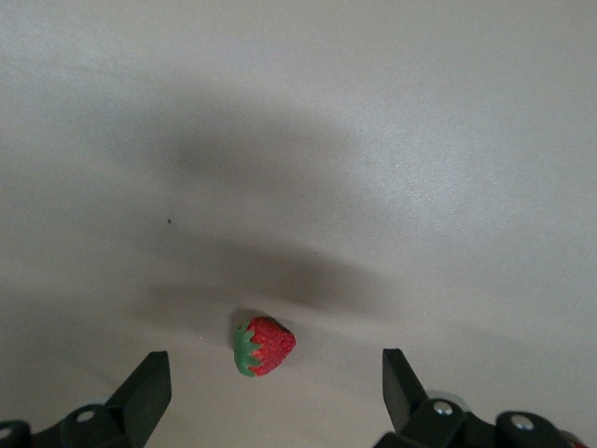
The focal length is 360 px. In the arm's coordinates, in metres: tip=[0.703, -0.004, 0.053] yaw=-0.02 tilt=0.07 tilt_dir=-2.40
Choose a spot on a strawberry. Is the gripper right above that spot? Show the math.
Strawberry: at (264, 343)
Spot straight below the gripper: (286, 309)
Offset right in the picture ~ -0.010 m
Offset up in the picture ~ -0.009 m
Picture right, in the arm's axes = (cos(yaw), sin(yaw)) = (cos(-0.02), sin(-0.02)) = (1.000, -0.020)
Picture up, in the arm's axes = (-sin(yaw), cos(yaw)) = (0.020, 1.000)
Move = offset right * picture right + offset up * picture up = -0.010 * (1.000, -0.020) + (-0.009) * (0.020, 1.000) = (-0.010, -0.009) m
Target = tip + move = (0.703, -0.004) + (-0.010, -0.009) = (0.693, -0.013) m
Length of the move = sqrt((-0.010)**2 + (-0.009)**2) = 0.013 m
Lined up (within 0.02 m)? 0.013 < 0.02, so yes
